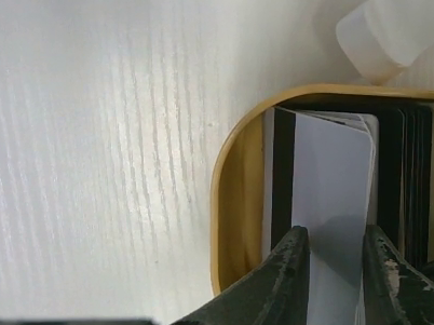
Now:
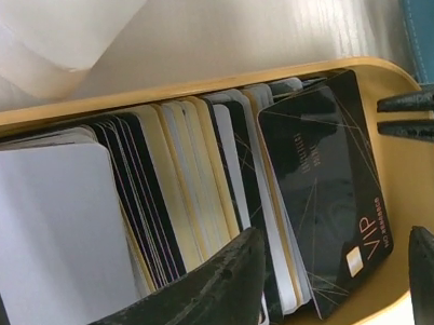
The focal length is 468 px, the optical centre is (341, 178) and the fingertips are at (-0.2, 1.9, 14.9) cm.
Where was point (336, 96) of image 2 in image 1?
out of view
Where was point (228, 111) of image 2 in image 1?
out of view
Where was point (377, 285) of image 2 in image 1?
out of view
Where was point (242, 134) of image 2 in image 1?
out of view
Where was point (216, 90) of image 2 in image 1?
out of view
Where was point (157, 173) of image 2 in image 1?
[431, 159]
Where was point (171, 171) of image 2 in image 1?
out of view
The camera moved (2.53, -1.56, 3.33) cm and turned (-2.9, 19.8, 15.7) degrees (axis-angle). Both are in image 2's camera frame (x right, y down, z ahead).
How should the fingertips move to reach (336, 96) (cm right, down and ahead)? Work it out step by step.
In image 1: out of view, so can't triangulate
Depth by eye ≈ 17.9 cm
Right of the camera = (x − centre x) × depth ÷ focal length = (336 − 341) × 17.9 ÷ 468 = -0.2 cm
Down from the camera = (y − centre y) × depth ÷ focal length = (96 − 178) × 17.9 ÷ 468 = -3.1 cm
From the fingertips = (right, down, depth) − fingertips = (-0.2, -3.1, 17.9) − (-0.2, 1.9, 14.9) = (0.0, -5.0, 3.0) cm
Between the fingers? no
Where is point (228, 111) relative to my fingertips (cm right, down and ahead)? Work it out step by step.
In image 1: out of view, so can't triangulate
Depth by eye ≈ 15.3 cm
Right of the camera = (x − centre x) × depth ÷ focal length = (228 − 341) × 15.3 ÷ 468 = -3.7 cm
Down from the camera = (y − centre y) × depth ÷ focal length = (111 − 178) × 15.3 ÷ 468 = -2.2 cm
From the fingertips = (right, down, depth) − fingertips = (-3.7, -2.2, 15.3) − (-0.2, 1.9, 14.9) = (-3.5, -4.1, 0.4) cm
Between the fingers? no
